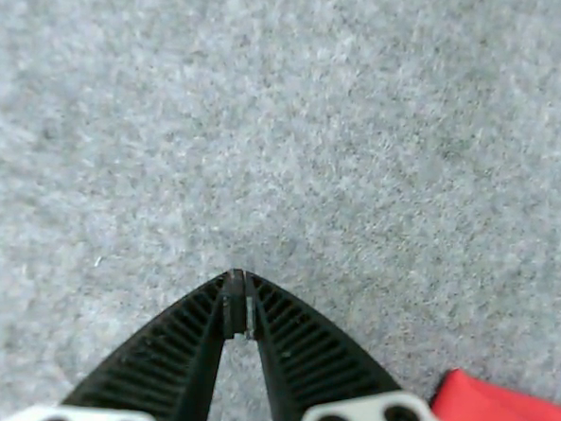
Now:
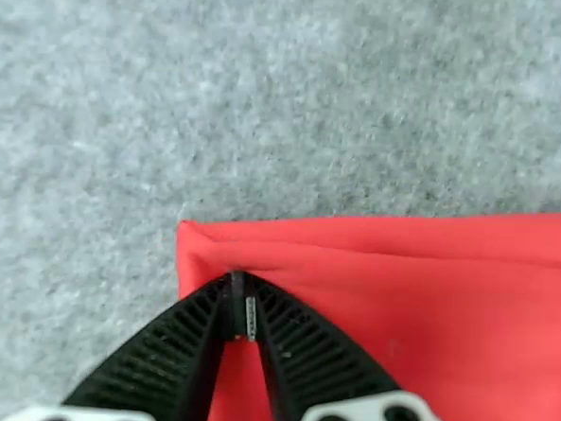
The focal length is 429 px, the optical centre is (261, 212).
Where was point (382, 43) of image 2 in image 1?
out of view
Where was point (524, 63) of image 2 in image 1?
out of view
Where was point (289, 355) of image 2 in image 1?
on the gripper
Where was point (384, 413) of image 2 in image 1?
on the gripper
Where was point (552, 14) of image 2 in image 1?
out of view
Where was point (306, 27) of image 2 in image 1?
out of view
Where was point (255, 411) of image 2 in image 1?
out of view
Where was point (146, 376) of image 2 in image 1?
on the gripper
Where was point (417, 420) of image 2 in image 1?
on the gripper
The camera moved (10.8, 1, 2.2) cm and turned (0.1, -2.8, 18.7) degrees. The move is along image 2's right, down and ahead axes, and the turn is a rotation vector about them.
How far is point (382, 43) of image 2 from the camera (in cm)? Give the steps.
Same point in image 1: out of view, so can't triangulate
Depth by eye ≈ 12.0 cm
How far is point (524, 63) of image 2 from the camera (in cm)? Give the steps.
Same point in image 1: out of view, so can't triangulate
Depth by eye ≈ 12.7 cm
